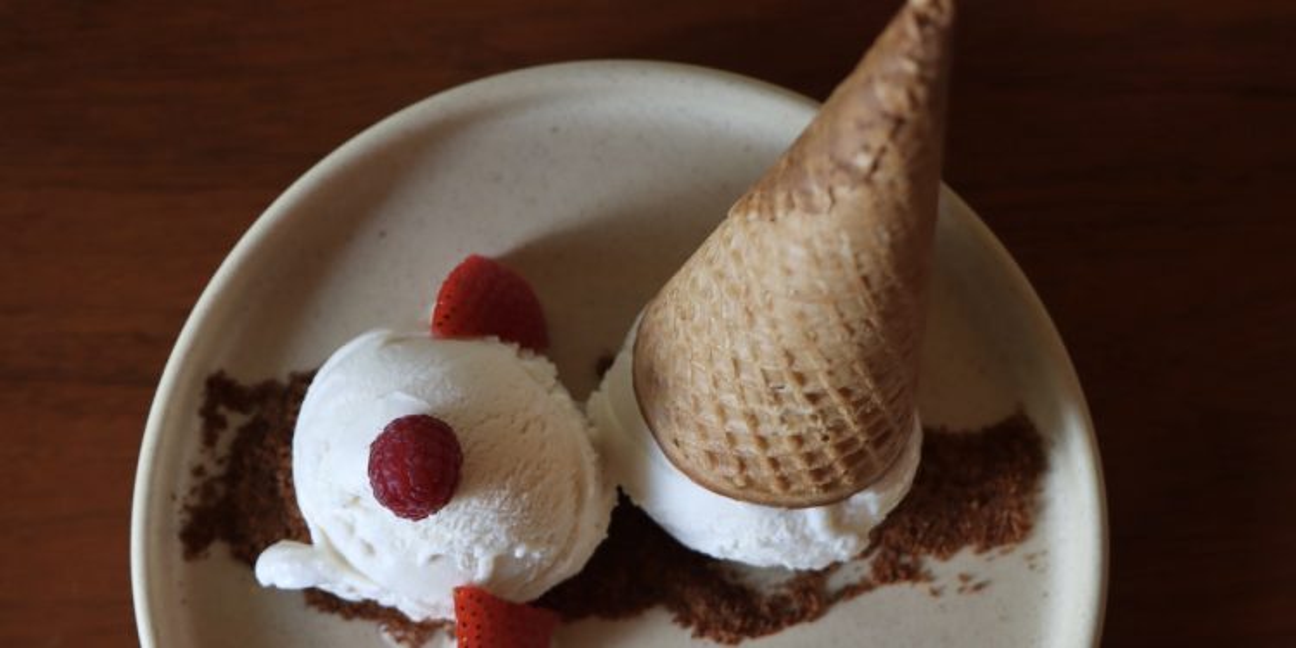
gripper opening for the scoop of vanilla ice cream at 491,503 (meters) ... 0.058
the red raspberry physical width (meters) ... 0.019
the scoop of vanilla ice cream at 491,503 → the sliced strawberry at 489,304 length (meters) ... 0.051
